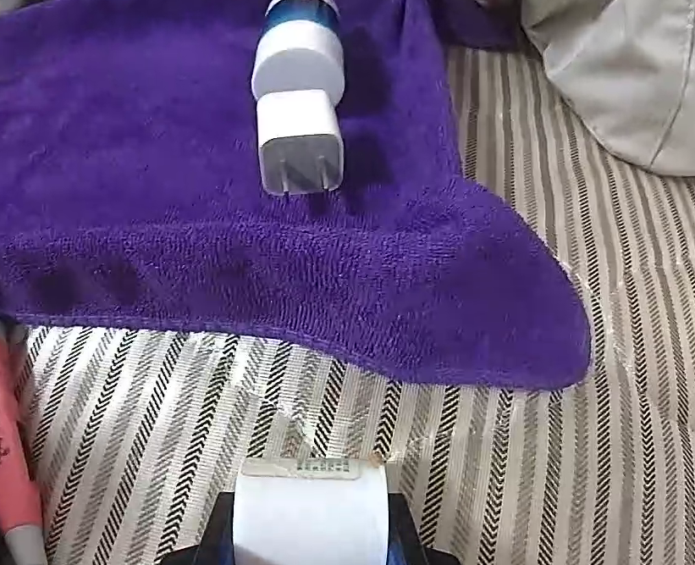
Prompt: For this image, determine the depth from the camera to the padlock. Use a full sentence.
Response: There isn't a padlock in this view.

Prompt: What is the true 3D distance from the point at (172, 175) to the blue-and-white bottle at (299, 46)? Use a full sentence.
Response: Between the point at (172, 175) and the blue-and-white bottle at (299, 46), the distance is 6.8cm.

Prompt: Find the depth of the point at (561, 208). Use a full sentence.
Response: The point at (561, 208) sits 19.0cm from the camera.

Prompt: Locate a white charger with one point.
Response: (299, 143)

